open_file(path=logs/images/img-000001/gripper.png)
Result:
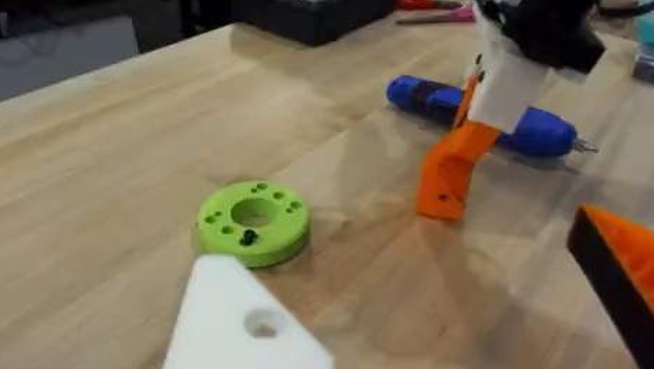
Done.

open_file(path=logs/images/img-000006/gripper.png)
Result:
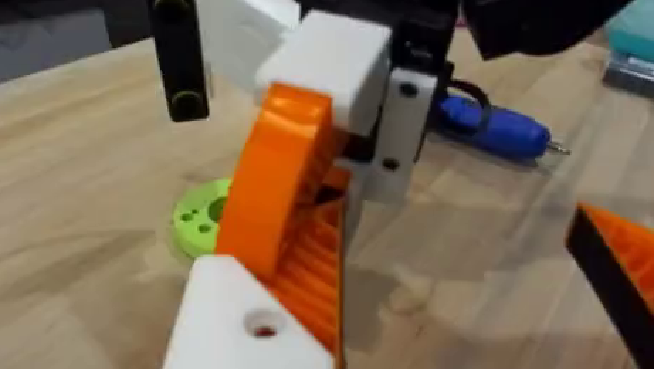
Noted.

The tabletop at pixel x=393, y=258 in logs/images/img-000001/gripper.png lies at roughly 407 millimeters from the camera.
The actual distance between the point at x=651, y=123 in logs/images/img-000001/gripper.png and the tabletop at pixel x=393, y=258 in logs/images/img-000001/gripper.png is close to 412 millimeters.
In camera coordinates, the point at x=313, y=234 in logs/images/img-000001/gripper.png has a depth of 426 millimeters.
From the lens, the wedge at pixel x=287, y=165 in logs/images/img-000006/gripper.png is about 125 millimeters away.
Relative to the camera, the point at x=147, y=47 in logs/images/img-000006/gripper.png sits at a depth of 696 millimeters.
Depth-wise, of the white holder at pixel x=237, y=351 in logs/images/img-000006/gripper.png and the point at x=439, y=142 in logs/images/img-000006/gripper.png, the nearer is the white holder at pixel x=237, y=351 in logs/images/img-000006/gripper.png.
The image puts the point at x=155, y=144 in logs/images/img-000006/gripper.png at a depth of 513 millimeters.
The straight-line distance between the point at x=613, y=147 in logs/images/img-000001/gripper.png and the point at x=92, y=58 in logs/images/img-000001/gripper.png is 1432 millimeters.
